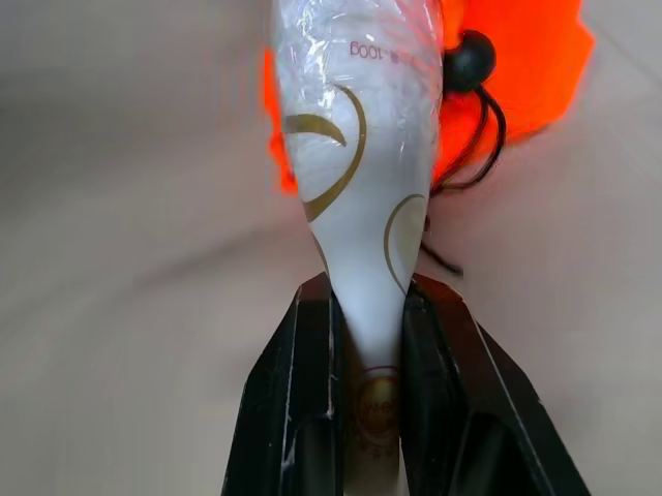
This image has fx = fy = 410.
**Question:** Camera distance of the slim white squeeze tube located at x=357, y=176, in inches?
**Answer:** It's 3.0 in away.

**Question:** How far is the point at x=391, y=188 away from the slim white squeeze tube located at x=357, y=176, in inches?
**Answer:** Around 0.3 in.

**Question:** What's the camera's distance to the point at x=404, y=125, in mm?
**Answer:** Roughly 81 mm.

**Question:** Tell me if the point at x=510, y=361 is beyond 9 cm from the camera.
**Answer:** no

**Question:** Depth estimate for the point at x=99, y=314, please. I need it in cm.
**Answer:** It's 15.0 cm away.

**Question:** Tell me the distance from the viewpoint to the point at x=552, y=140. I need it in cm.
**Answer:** I'd say 18.2 cm.

